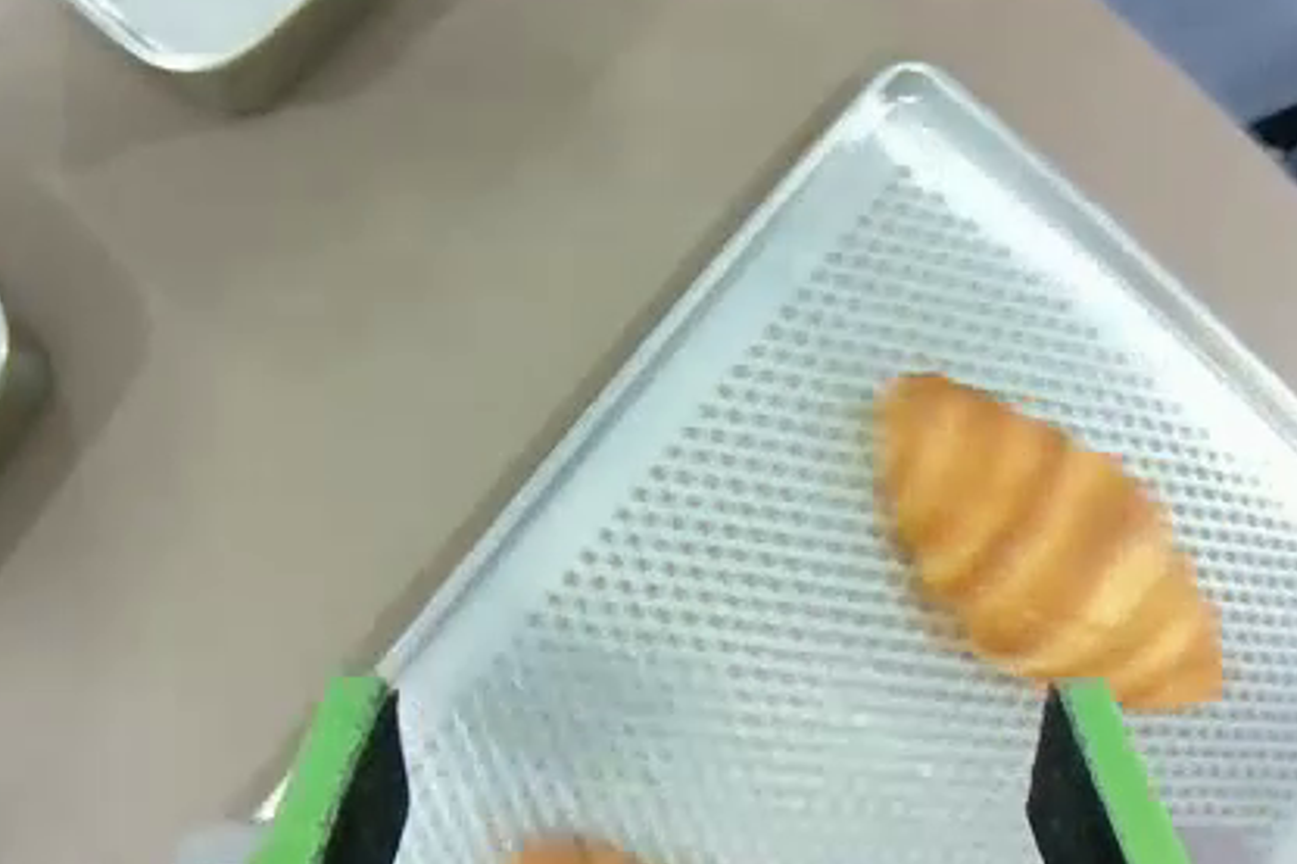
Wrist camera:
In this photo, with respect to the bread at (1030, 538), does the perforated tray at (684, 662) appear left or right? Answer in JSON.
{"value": "left"}
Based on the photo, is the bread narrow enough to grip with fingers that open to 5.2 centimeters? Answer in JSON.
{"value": false}
